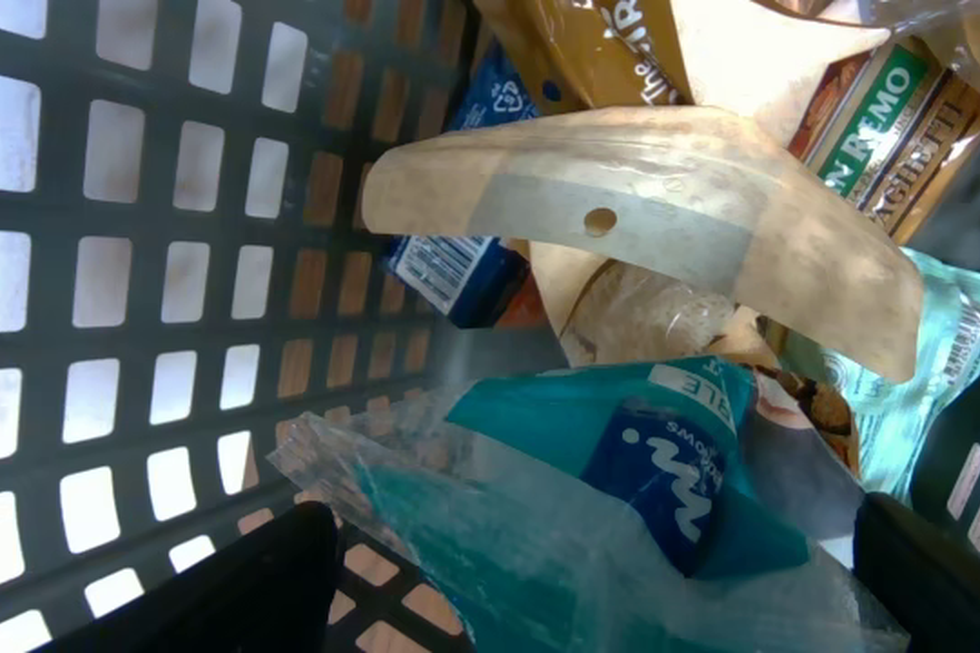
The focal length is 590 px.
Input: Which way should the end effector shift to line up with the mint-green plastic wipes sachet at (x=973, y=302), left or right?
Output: Should be right.
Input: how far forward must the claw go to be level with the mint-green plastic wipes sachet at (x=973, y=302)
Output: Roughly 10.0 cm.
